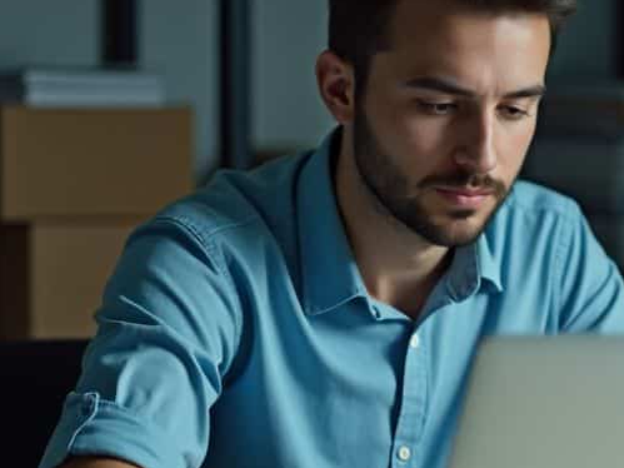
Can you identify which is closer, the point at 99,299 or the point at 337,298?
the point at 337,298

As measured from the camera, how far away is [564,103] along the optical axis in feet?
12.1

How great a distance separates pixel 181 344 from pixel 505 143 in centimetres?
34

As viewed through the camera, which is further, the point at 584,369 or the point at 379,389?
the point at 379,389

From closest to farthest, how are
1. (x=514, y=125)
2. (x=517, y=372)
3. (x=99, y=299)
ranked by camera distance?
(x=517, y=372), (x=514, y=125), (x=99, y=299)

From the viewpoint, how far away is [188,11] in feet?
11.8

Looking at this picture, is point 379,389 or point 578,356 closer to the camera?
point 578,356

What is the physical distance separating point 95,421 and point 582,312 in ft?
1.90

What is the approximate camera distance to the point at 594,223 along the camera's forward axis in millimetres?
3653

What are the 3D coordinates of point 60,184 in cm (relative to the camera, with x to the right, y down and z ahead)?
(-35, -7, 316)

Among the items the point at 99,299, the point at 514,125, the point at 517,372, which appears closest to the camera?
the point at 517,372

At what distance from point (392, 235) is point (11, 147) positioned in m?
1.19

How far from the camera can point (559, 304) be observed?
2.17 m

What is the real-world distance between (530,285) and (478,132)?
259 millimetres

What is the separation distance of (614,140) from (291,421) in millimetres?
1705

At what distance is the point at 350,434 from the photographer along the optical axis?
202 cm

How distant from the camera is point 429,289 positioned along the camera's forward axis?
208 centimetres

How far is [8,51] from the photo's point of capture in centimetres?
347

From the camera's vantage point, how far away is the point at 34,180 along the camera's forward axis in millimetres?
3141

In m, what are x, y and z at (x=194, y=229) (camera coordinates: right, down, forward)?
(-0.11, 0.00, 2.01)

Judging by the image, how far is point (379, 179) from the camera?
78.9 inches

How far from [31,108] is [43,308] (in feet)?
0.92

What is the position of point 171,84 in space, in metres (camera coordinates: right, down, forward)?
(-0.23, -0.24, 3.60)
